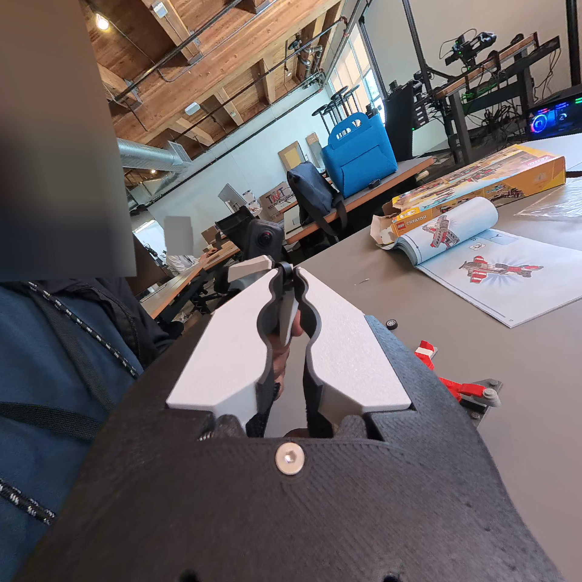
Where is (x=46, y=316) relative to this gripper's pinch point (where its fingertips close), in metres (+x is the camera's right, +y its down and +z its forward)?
(-0.226, 0.039, 0.074)

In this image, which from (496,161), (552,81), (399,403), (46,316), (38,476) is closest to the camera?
(399,403)

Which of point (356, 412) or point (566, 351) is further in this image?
point (566, 351)

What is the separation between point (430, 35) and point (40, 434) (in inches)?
194.96

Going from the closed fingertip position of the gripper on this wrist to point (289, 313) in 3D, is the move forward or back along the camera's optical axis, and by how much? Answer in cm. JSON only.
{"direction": "forward", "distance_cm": 3.4}

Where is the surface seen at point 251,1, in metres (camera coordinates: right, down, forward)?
(-0.561, -4.098, 3.462)

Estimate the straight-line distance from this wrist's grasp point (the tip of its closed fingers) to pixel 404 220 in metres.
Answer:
0.446

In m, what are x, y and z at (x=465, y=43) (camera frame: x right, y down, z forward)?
(1.471, -2.087, 2.059)

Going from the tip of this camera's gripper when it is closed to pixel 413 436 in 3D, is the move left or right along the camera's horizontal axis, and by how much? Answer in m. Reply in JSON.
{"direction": "right", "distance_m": 0.031}

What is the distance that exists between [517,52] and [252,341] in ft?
10.934

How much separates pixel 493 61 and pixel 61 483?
3277 millimetres

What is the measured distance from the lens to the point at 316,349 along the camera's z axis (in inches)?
3.19

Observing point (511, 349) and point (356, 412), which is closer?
point (356, 412)

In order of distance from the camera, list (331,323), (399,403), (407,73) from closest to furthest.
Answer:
1. (399,403)
2. (331,323)
3. (407,73)

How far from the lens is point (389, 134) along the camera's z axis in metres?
1.468

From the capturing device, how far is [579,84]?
174.2 centimetres

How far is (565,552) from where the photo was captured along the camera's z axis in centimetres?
13.1

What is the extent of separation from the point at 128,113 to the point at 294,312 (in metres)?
5.555

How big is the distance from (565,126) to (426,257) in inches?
101.23

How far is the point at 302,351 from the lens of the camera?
1.301 feet

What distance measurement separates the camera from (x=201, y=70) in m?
3.872

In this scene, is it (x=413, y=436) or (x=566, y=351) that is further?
(x=566, y=351)

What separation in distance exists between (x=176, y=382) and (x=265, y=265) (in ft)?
0.318

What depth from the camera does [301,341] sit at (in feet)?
1.374

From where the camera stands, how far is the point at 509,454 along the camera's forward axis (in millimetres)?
172

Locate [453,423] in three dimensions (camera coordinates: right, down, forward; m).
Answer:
(0.041, 0.033, 0.062)

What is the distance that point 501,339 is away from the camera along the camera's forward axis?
242 mm
